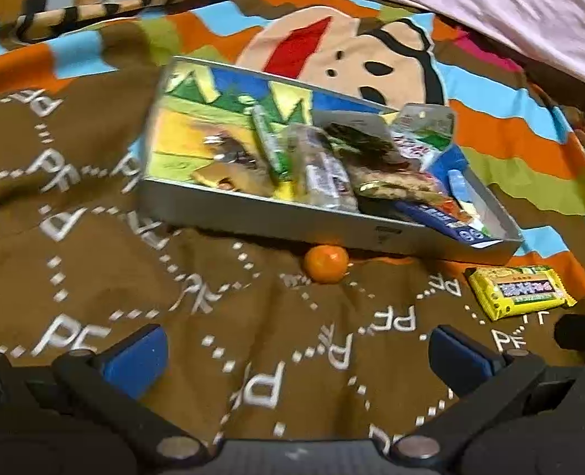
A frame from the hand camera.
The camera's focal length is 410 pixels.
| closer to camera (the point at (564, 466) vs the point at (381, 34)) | The point at (564, 466) |
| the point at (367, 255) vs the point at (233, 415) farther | The point at (367, 255) |
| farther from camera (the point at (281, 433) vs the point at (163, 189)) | The point at (163, 189) |
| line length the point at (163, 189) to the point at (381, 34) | 20 inches |
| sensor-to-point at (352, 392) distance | 8 inches |
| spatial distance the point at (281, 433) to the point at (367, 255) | 8 inches |
